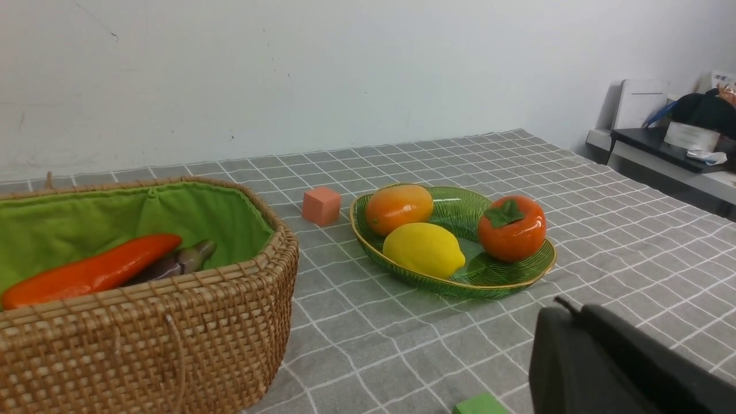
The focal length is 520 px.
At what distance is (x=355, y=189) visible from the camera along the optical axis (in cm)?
80.1

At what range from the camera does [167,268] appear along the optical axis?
437 millimetres

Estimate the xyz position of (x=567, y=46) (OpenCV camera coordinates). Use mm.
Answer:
(446, -380, 1184)

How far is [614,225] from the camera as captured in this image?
0.820 m

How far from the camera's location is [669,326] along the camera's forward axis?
58.3cm

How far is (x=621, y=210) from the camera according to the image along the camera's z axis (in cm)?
88.8

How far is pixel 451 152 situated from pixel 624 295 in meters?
0.485

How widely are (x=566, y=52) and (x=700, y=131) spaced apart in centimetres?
38.6

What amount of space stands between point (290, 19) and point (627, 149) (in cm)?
97.7

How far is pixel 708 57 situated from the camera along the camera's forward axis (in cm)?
159.7

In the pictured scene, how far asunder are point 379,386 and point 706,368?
1.125ft

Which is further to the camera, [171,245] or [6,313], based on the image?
[171,245]

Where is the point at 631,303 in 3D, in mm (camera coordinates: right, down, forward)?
(307, 107, 615)

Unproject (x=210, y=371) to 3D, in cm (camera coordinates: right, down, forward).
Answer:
(-10.9, 10.7, 35.5)

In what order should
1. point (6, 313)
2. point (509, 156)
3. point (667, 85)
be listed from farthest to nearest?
point (667, 85)
point (509, 156)
point (6, 313)

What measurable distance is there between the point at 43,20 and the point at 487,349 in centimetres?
62.9

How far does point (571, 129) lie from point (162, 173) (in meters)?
1.038

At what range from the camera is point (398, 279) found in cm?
58.0

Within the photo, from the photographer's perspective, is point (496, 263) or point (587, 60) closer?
point (496, 263)

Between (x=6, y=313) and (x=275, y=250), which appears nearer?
(x=6, y=313)

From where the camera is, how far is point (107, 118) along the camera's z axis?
70.7cm

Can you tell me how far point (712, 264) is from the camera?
2.439 ft

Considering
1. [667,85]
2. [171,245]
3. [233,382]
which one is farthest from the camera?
[667,85]
